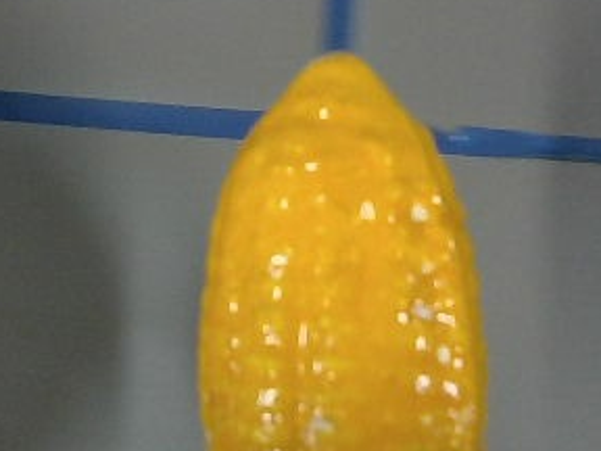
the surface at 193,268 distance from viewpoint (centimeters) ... 31.1
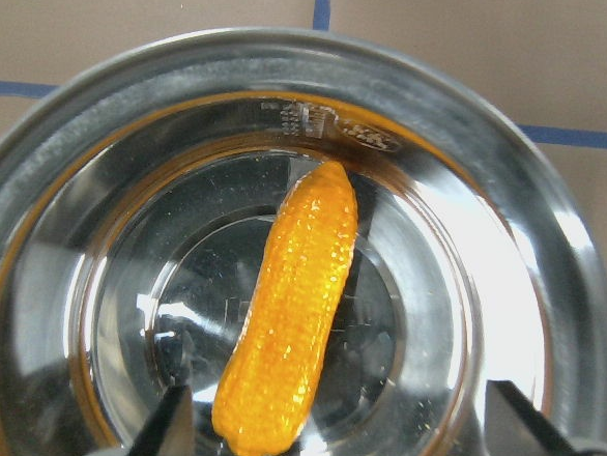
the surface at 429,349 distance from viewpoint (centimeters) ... 25.3
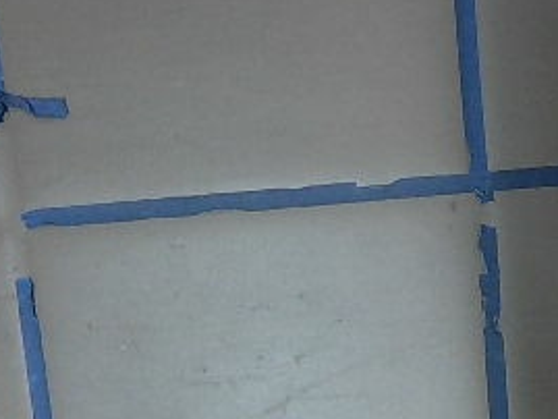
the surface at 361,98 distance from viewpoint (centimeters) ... 48.3
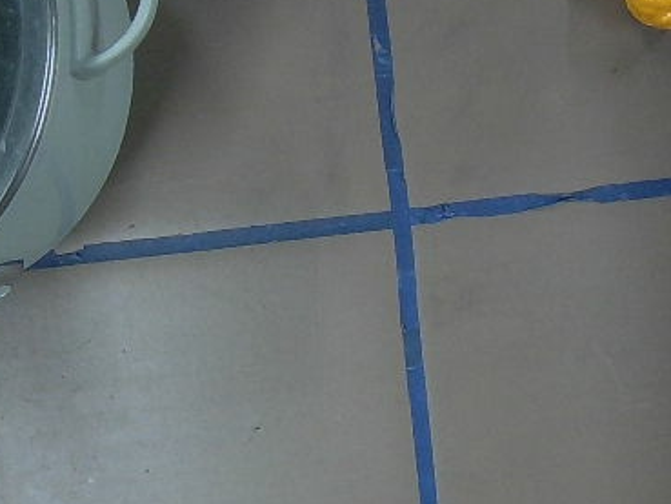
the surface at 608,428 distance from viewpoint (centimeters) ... 47.2
